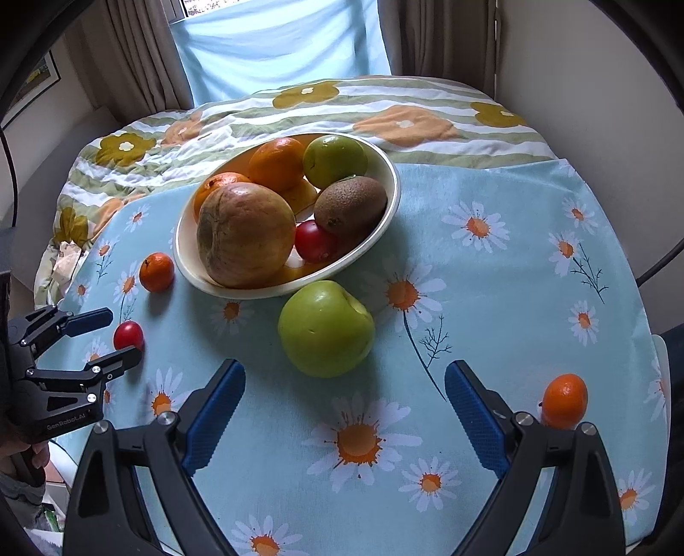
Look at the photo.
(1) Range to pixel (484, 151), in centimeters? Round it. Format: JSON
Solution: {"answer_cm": 52}
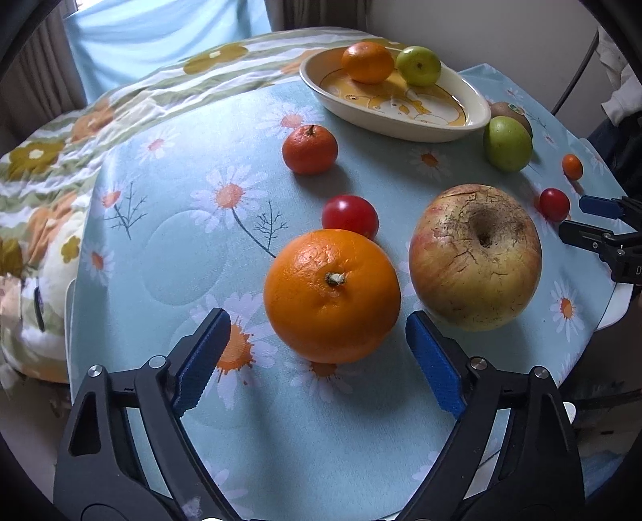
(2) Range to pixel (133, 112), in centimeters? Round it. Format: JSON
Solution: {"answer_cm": 56}
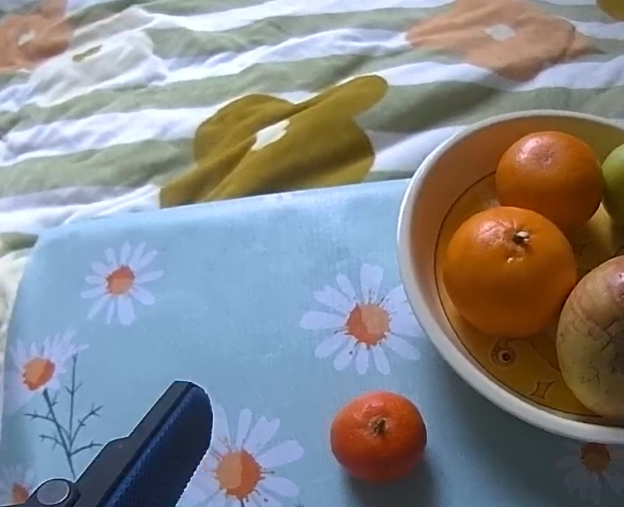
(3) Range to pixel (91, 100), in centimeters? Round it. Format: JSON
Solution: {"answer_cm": 71}
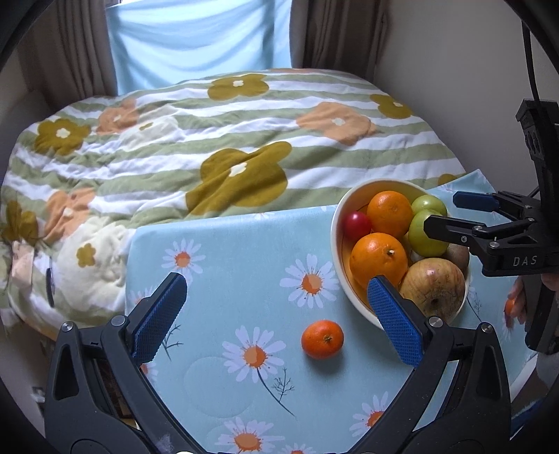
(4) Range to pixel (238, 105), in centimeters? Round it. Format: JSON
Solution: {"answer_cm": 73}
